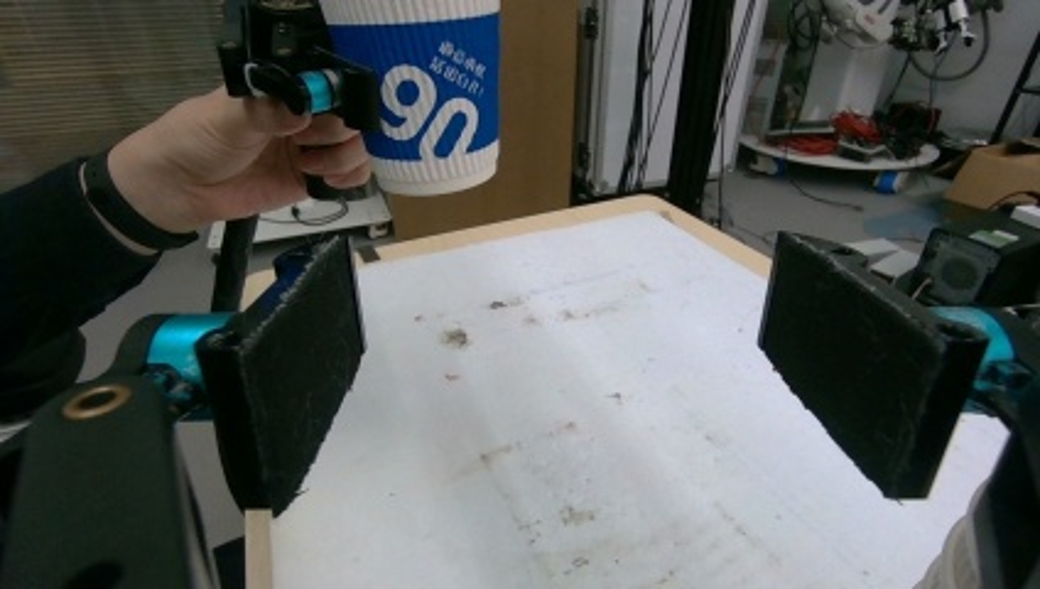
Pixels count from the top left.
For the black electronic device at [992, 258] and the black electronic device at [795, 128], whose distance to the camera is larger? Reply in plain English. It's the black electronic device at [795, 128].
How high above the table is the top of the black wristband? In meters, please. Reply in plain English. Its top is 0.206 m up.
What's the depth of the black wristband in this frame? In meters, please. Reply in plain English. 0.289 m.
